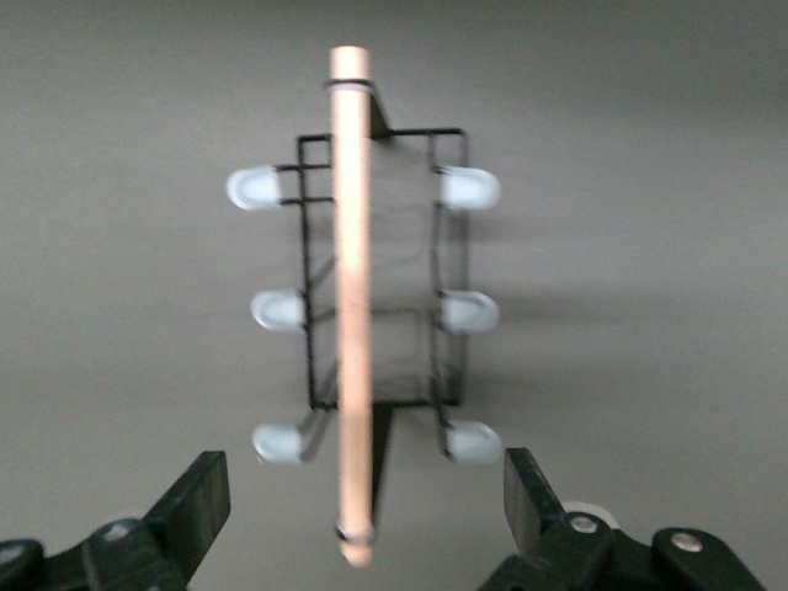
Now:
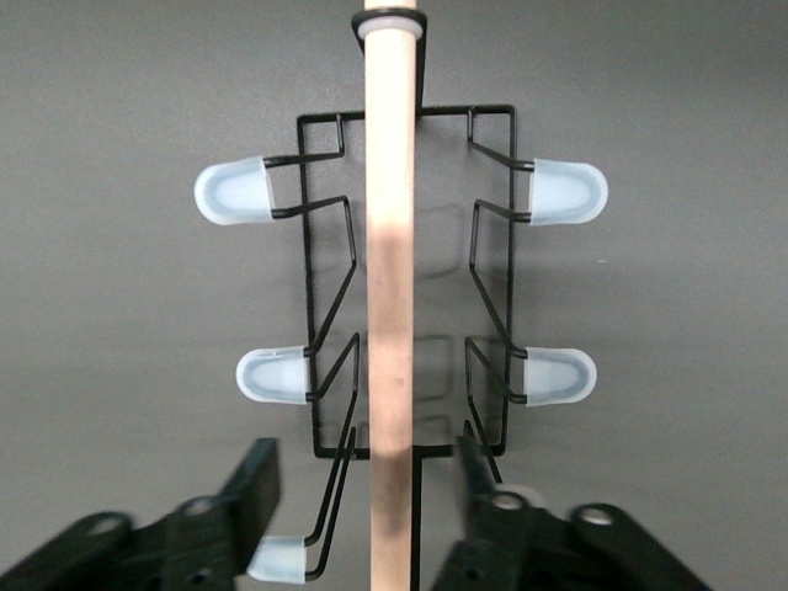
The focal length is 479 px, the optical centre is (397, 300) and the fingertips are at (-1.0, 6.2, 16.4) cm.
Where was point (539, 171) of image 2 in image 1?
[452, 177]
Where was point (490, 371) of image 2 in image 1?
[449, 339]
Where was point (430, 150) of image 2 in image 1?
[399, 162]
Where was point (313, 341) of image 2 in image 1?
[308, 314]
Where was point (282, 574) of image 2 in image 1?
[282, 454]
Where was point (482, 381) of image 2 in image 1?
[444, 347]
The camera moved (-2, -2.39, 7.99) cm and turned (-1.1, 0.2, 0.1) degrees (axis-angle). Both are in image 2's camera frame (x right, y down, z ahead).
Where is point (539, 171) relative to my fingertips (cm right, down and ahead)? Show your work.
Same point in image 1: (452, 177)
Lens distortion: small
With the camera's turn undone = (452, 177) rotated by (1.1, -0.2, -0.1) degrees = (450, 167)
Shift in x = 450 - 539 = -89 px
Pixels from centre = 450 - 397 = 53 px
Depth = (focal length * move right - pixels from centre * move ahead) / shift = (479 * (-2) - 53 * 7.99) / (-89) = (-958 - 423.47) / (-89) = -1381.47 / (-89) = 15.5 cm
Right of the camera = (x - centre x) * depth / focal length = (539 - 397) * 15.5 / 479 = 4.6 cm
Down from the camera = (y - centre y) * depth / focal length = (171 - 300) * 15.5 / 479 = -4.2 cm
From the fingertips = (right, down, depth) - fingertips = (4.6, -4.2, 15.5) - (-1.0, 6.2, 16.4) = (5.6, -10.4, -0.9) cm
Between the fingers? no
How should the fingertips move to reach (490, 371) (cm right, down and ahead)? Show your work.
Same point in image 1: (449, 339)
Lens distortion: small
With the camera's turn undone = (449, 339) rotated by (1.1, -0.2, -0.1) degrees = (447, 330)
Shift in x = 447 - 490 = -43 px
Pixels from centre = 447 - 397 = 50 px
Depth = (focal length * move right - pixels from centre * move ahead) / shift = (479 * (-2) - 50 * 7.99) / (-43) = (-958 - 399.5) / (-43) = -1357.5 / (-43) = 31.6 cm
Right of the camera = (x - centre x) * depth / focal length = (490 - 397) * 31.6 / 479 = 6.1 cm
Down from the camera = (y - centre y) * depth / focal length = (371 - 300) * 31.6 / 479 = 4.7 cm
From the fingertips = (right, down, depth) - fingertips = (6.1, 4.7, 31.6) - (-1.0, 6.2, 16.4) = (7.1, -1.5, 15.2) cm
Between the fingers? no
